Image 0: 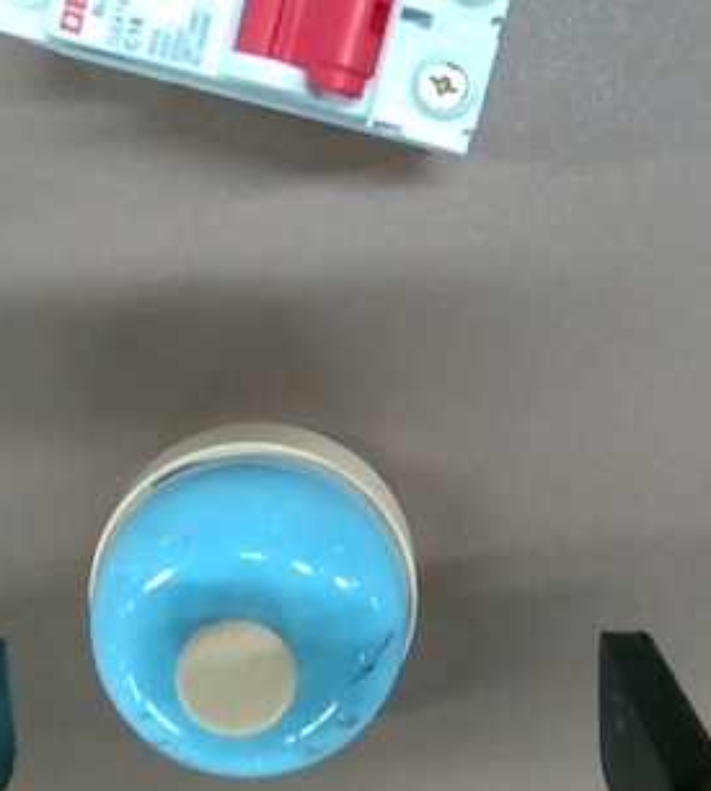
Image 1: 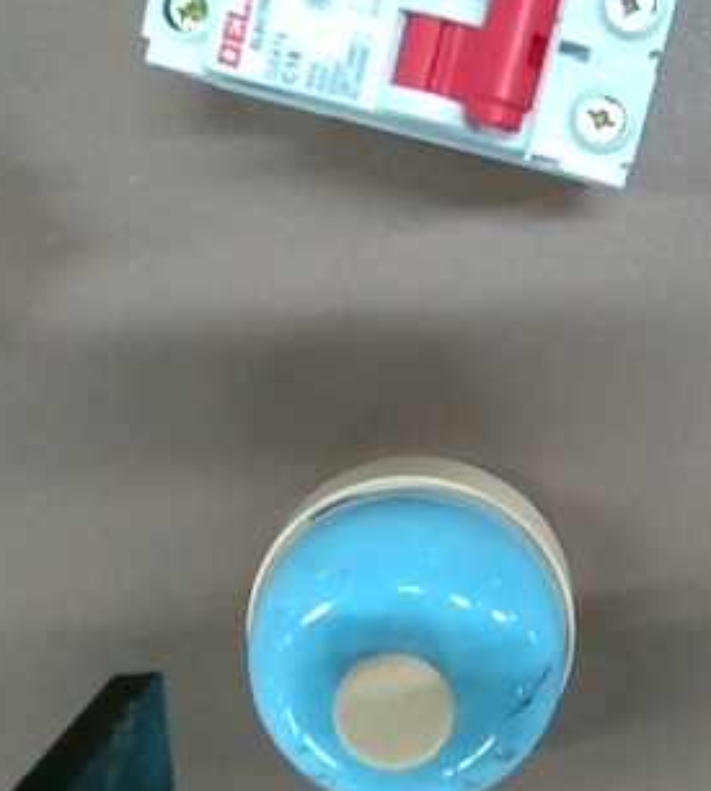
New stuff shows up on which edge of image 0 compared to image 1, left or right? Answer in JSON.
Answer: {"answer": "right"}
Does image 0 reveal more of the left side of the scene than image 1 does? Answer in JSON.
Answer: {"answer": "no"}
